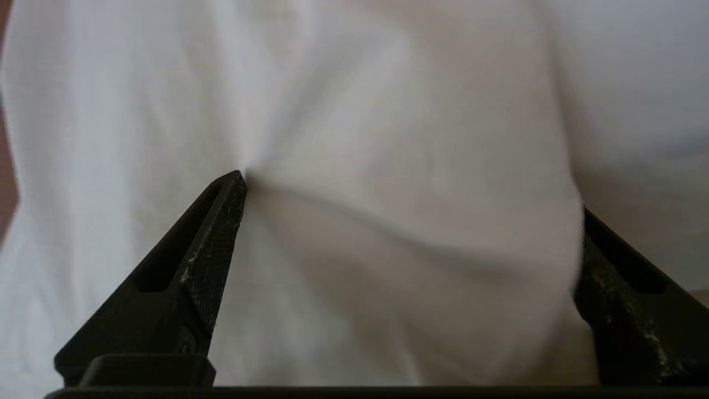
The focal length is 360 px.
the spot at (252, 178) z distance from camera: 129 millimeters
